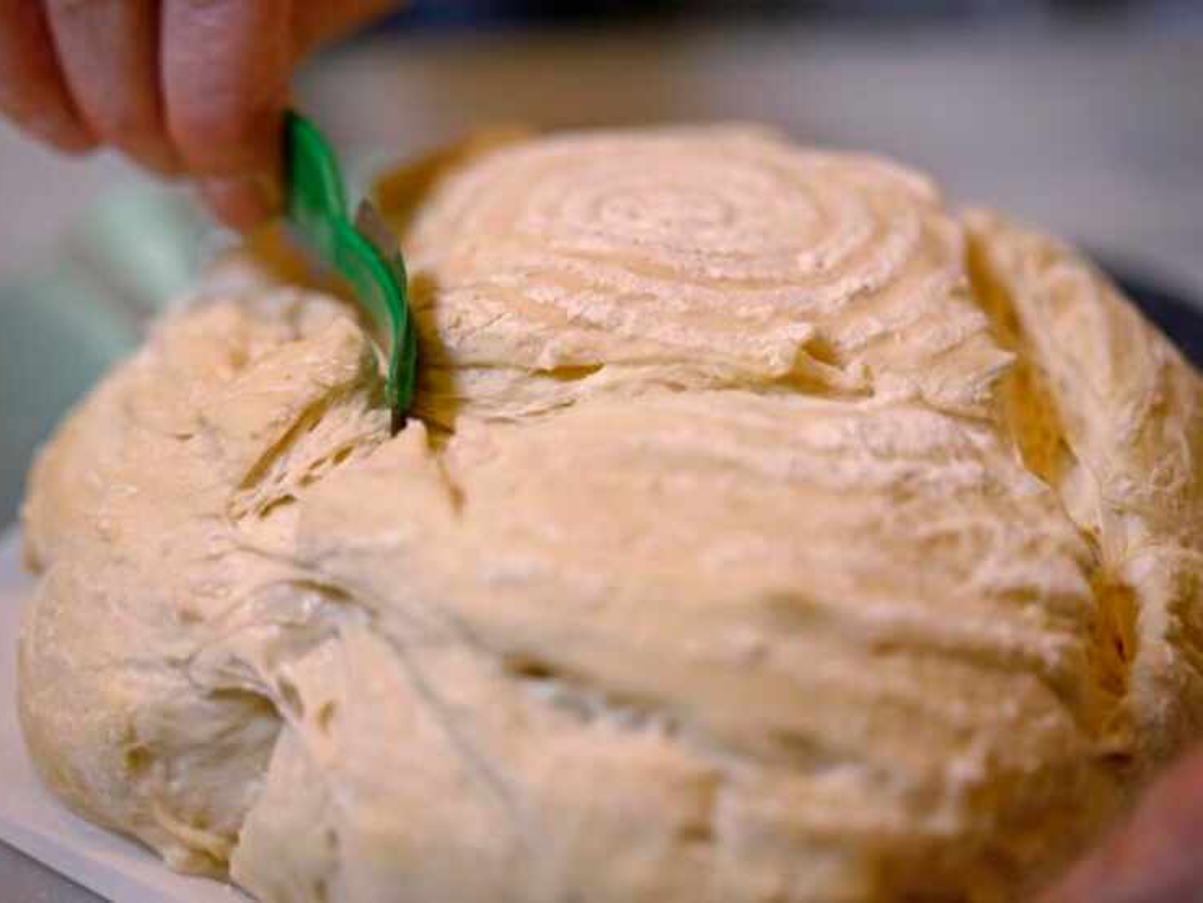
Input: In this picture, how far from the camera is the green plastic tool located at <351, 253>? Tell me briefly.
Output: 39.9 centimeters from the camera.
